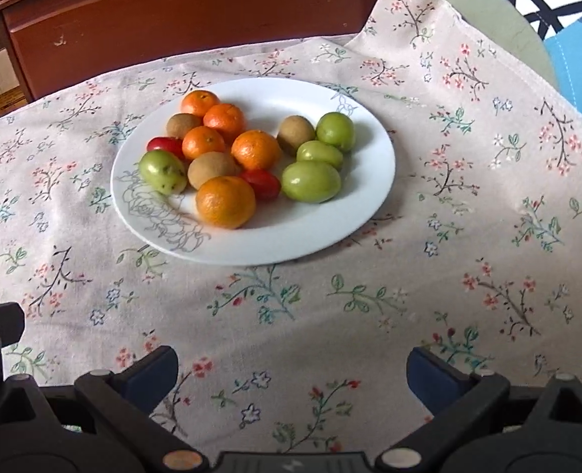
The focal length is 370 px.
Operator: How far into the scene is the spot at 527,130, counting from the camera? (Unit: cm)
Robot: 23.3cm
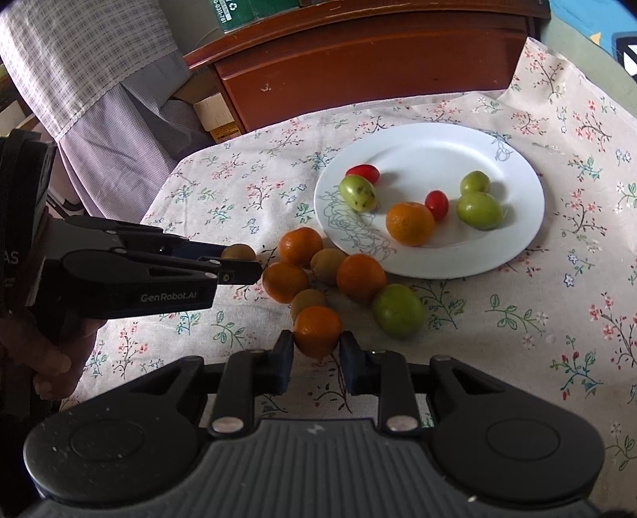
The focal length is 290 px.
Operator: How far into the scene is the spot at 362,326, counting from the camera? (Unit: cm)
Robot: 18.8cm
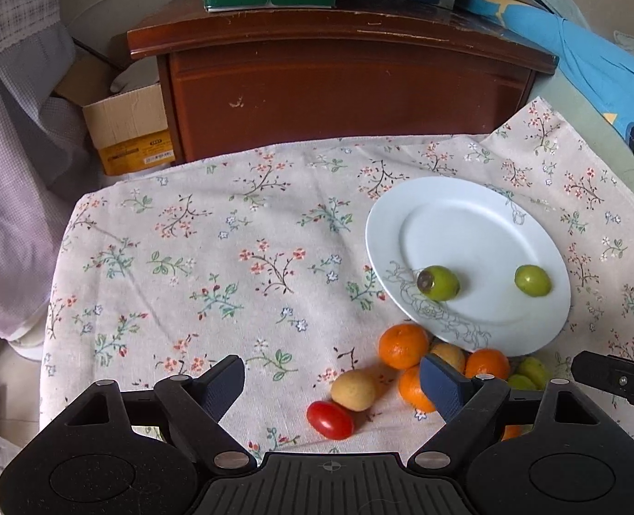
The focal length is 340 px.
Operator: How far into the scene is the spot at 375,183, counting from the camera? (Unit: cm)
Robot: 35.0cm
